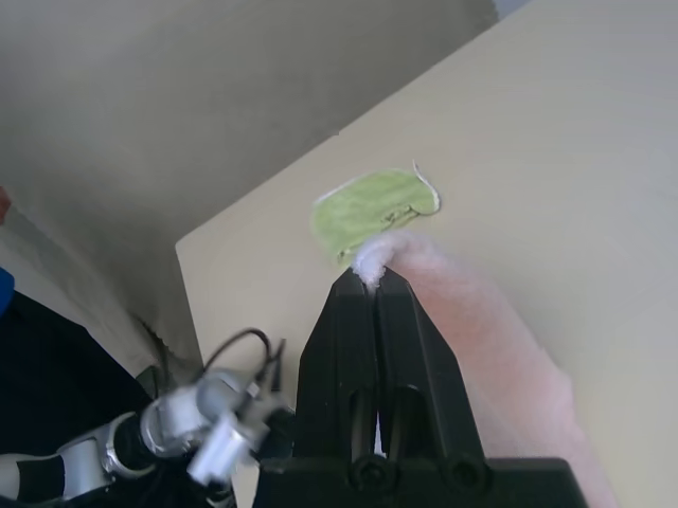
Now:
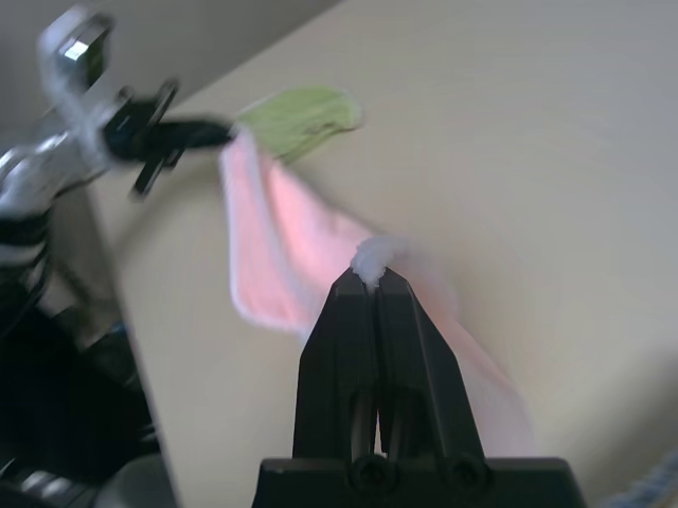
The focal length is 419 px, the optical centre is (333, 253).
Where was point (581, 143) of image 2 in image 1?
out of view
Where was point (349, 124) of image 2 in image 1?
[426, 210]
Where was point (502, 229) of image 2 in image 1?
[611, 334]
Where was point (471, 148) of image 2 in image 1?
[566, 239]
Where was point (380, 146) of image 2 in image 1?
[464, 235]
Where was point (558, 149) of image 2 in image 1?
[671, 242]
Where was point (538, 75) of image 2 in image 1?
[637, 157]
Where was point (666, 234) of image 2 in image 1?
out of view
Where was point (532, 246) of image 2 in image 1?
[650, 356]
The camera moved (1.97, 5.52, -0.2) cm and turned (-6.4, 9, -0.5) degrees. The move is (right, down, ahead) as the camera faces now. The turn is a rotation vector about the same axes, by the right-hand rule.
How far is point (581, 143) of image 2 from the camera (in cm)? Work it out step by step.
Match in image 1: out of view, so can't triangulate
Estimated depth ≈ 43.1 cm
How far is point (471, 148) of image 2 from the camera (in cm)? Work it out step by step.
Match in image 1: (566, 239)
Lens distortion: small
With the camera's turn undone = (566, 239) rotated by (6.4, -9, 0.5) degrees = (488, 196)
Disparity in y = 196 − 148 = 48 px
Pixels from centre = 196 − 253 = -57 px
Depth = (focal length × move down − pixels from centre × move ahead) ÷ disparity = (419 × 5.52 − (-57) × (-0.2)) ÷ 48 = (2312.88 − 11.4) ÷ 48 = 2301.48 ÷ 48 = 47.9 cm
